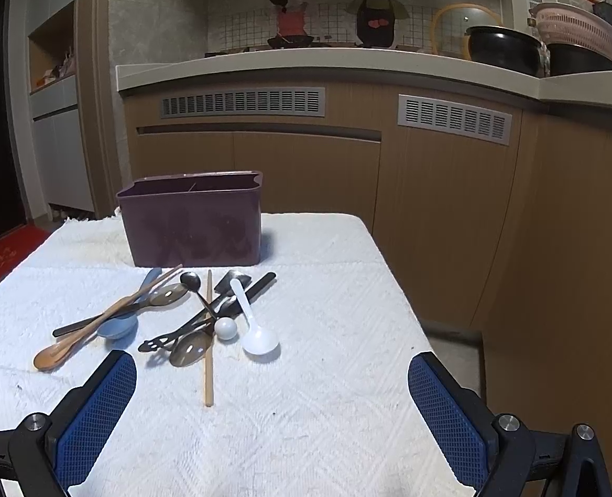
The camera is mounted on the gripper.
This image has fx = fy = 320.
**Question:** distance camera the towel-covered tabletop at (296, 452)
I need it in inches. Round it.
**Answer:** 8 inches

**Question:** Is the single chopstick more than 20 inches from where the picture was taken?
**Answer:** no

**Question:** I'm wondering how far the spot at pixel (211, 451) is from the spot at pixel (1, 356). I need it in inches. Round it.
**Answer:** 10 inches

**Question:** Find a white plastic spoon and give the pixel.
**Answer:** (257, 334)

